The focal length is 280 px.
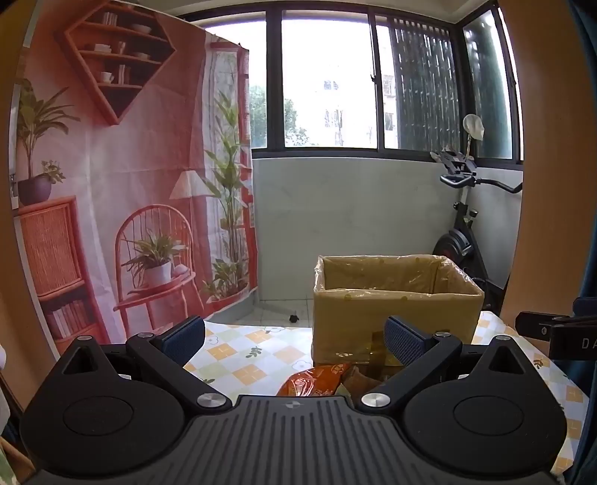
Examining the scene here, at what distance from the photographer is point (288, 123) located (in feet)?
5.740

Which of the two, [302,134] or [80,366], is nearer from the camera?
[80,366]

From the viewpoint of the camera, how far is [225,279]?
136.8 centimetres

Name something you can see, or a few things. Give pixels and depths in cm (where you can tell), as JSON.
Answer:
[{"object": "cardboard box", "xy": [354, 320], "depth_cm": 40.5}, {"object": "orange packet", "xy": [313, 382], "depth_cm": 38.5}, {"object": "window", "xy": [321, 82]}, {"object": "counter", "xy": [239, 354], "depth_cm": 56.7}]

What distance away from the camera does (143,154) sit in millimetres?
928

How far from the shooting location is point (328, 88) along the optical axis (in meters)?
1.685

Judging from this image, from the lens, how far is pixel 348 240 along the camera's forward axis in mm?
1761

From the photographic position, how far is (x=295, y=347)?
582 millimetres

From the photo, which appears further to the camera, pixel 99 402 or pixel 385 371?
pixel 385 371

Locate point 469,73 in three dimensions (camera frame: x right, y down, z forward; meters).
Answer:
(1.319, -1.354, 1.468)

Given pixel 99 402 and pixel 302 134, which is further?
pixel 302 134

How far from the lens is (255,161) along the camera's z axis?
5.354ft

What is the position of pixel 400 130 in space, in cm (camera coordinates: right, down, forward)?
(72.2, -84.2, 169.5)

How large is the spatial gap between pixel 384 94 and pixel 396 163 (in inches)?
20.92

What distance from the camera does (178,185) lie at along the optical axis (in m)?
1.080

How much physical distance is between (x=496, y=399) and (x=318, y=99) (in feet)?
6.511

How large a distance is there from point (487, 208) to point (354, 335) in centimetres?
163.3

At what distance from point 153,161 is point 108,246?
378 millimetres
